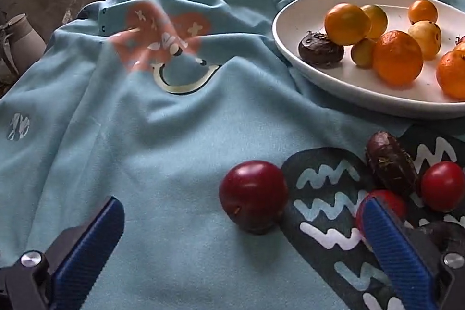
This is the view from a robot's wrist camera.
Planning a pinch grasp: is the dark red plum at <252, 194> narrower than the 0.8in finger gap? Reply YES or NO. NO
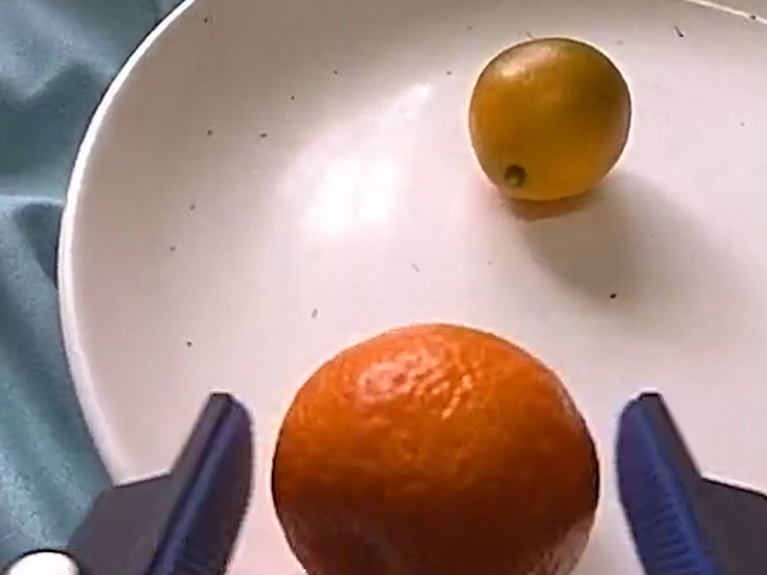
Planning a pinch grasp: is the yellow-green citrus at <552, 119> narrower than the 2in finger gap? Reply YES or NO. YES
